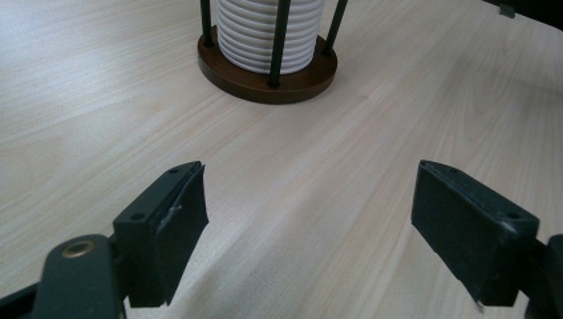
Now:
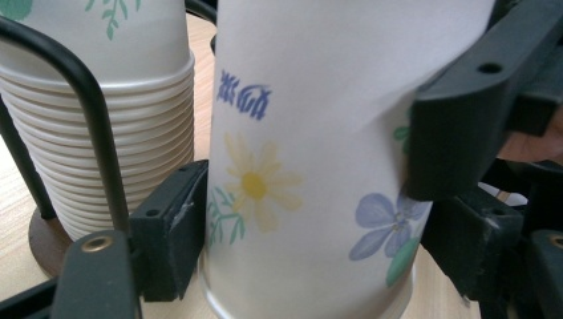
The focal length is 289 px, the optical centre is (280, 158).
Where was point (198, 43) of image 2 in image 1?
out of view
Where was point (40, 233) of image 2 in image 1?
[205, 53]
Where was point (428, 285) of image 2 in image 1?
[522, 148]
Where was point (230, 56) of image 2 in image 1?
out of view
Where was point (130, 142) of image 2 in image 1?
out of view
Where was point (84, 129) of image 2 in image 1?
out of view
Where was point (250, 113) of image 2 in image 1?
out of view
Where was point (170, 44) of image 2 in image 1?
out of view
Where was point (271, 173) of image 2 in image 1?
out of view
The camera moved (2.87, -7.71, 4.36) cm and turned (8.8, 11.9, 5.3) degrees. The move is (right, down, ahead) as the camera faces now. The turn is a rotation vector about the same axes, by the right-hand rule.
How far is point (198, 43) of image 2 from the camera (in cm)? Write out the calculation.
Match in image 1: out of view, so can't triangulate
Estimated depth ≈ 45.1 cm
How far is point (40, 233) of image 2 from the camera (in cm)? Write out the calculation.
Match in image 1: (205, 53)
Lens distortion: small
Corrected for the turn = (205, 53) rotated by (-8.8, -11.9, -5.3) degrees = (133, 105)
Parallax in y = 105 - 233 = -128 px
Pixels from centre = 105 - 158 = -53 px
Depth = (focal length × move down - pixels from centre × move ahead) / parallax = (289 × (-7.71) - (-53) × 4.36) / (-128) = (-2228.19 - (-231.08)) / (-128) = -1997.11 / (-128) = 15.6 cm
